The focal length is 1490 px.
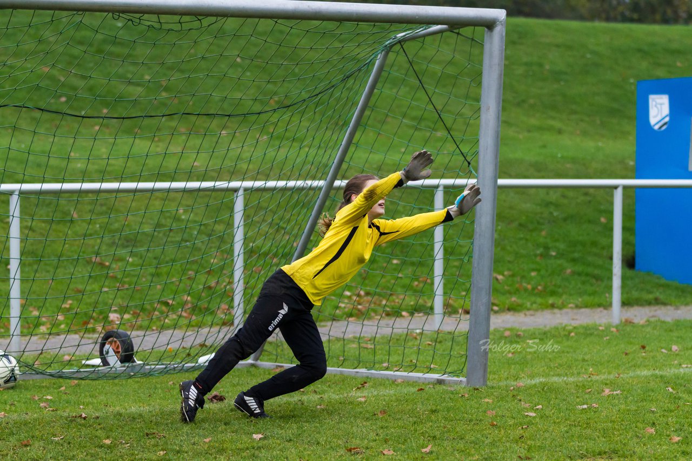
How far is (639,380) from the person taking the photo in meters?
10.2

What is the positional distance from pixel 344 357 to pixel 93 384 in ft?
7.97

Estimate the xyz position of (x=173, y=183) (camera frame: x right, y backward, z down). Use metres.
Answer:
(-1.42, -12.29, -0.39)

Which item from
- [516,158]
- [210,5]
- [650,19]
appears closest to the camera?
[210,5]

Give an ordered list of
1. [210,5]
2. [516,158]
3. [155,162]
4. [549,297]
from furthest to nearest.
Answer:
[516,158] → [155,162] → [549,297] → [210,5]

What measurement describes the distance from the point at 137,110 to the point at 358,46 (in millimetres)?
19337

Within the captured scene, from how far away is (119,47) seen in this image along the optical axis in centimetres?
3497

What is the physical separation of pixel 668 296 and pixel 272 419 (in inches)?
457

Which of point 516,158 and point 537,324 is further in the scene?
point 516,158

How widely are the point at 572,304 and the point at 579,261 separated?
3510mm

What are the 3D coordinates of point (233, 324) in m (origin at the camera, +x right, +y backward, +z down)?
(-0.94, -12.51, 0.79)

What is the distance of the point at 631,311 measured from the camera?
58.7 feet

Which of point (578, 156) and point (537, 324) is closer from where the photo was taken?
point (537, 324)

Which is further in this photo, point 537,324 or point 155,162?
point 155,162

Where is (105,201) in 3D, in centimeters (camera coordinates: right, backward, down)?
(-358, -2220, -43)

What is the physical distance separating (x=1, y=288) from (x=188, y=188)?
19.3 feet

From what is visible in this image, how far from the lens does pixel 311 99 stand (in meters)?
11.7

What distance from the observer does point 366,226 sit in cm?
884

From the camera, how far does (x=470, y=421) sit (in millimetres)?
8492

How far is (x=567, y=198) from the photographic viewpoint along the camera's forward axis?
26.0 m

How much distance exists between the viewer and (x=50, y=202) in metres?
20.7

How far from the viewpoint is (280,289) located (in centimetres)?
875

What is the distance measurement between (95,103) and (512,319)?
15.9 m
